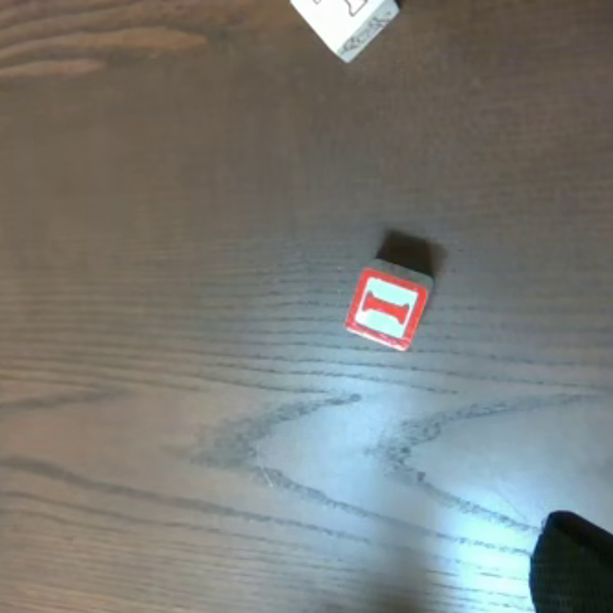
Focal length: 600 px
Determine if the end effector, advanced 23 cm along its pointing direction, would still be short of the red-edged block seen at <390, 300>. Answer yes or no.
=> no
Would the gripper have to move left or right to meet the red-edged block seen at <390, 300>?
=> right
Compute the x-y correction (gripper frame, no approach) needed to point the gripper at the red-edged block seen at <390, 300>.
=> 5.8 cm to the right; 2.9 cm down
